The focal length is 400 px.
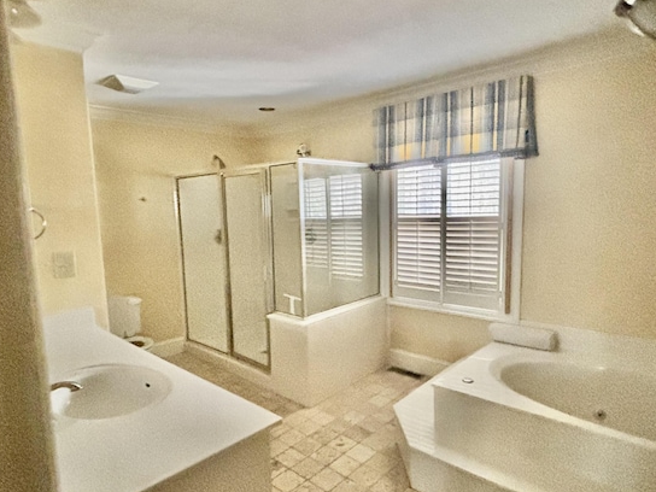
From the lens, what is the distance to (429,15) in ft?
6.29

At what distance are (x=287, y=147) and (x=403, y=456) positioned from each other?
123 inches

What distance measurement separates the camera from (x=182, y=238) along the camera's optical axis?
4.00m

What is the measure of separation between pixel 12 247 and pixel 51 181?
201cm

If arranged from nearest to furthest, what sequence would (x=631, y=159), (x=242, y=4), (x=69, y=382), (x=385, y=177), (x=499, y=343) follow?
(x=69, y=382) → (x=242, y=4) → (x=631, y=159) → (x=499, y=343) → (x=385, y=177)

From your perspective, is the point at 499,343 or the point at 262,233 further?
the point at 262,233

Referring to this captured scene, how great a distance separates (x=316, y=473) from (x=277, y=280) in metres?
1.56

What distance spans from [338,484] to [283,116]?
318 centimetres

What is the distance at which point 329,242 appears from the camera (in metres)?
3.43

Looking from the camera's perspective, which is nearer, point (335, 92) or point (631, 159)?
point (631, 159)

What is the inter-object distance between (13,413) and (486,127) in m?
2.91

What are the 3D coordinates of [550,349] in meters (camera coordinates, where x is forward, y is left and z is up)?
(2.61, -1.47, -0.68)

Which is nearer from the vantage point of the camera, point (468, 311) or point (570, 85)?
point (570, 85)

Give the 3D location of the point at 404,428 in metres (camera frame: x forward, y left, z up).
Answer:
(2.29, -0.45, -1.06)

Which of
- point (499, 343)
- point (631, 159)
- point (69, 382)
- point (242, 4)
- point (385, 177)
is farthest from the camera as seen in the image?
point (385, 177)

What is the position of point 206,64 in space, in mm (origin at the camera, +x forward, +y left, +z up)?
(2510, 753, 1126)

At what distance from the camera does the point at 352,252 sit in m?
3.52

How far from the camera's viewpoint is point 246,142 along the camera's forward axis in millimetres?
4488

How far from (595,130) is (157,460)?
2.78 metres

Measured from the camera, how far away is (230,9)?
1822 mm

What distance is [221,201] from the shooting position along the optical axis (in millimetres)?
3737

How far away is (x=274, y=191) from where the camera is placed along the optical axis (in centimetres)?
331

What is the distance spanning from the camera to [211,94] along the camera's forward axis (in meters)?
3.13
